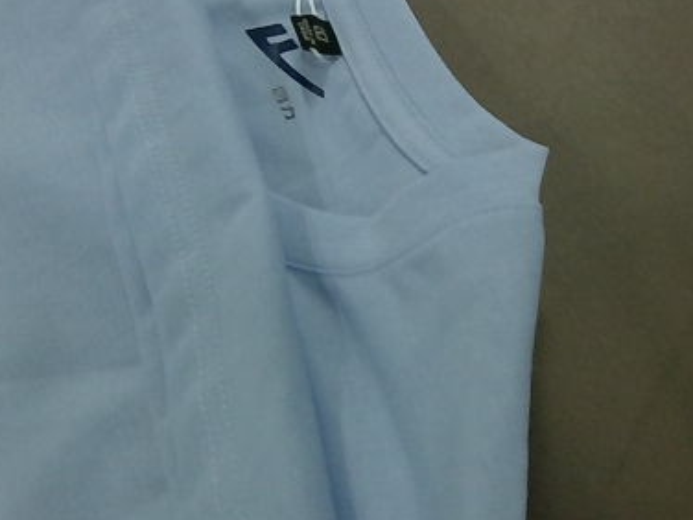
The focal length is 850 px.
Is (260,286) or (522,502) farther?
(260,286)

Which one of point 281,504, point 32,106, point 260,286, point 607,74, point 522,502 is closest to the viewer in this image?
point 522,502

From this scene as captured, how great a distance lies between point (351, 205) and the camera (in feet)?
0.822

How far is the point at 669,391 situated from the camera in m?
0.224

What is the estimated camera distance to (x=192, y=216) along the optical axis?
0.251 meters

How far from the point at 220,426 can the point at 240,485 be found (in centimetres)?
1.7

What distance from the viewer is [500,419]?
196 millimetres

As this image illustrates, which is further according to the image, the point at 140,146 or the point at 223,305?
the point at 140,146

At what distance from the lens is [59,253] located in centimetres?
26.8

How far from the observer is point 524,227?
209mm

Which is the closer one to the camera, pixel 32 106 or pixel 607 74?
pixel 607 74

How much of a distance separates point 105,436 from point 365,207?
97 mm

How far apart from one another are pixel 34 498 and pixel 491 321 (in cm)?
13.7

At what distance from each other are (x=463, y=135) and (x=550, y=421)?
83 millimetres

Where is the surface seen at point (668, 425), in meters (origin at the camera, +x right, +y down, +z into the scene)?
(0.084, 0.043, 0.221)

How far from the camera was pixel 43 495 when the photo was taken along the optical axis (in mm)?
245

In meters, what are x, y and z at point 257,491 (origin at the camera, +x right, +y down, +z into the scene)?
(-0.022, 0.057, 0.218)

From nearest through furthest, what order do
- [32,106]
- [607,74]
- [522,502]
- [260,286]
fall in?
[522,502] < [260,286] < [607,74] < [32,106]

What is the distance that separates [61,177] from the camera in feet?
0.900

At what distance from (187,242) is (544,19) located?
0.430 ft

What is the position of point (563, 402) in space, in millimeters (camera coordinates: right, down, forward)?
(58, 38, 228)

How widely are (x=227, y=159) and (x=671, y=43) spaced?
0.140 meters

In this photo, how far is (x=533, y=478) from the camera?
224 millimetres
